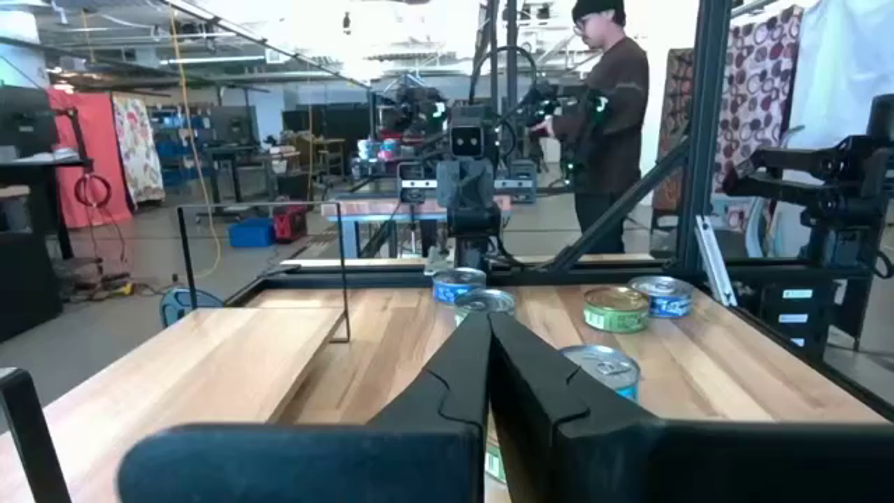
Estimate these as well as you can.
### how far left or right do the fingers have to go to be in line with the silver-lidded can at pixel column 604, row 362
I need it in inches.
Approximately 5.5 inches right.

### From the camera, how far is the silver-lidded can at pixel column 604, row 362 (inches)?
The camera is 17.5 inches from the silver-lidded can at pixel column 604, row 362.

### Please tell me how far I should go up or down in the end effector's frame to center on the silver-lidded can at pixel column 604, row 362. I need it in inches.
The silver-lidded can at pixel column 604, row 362 is 7.7 inches down.

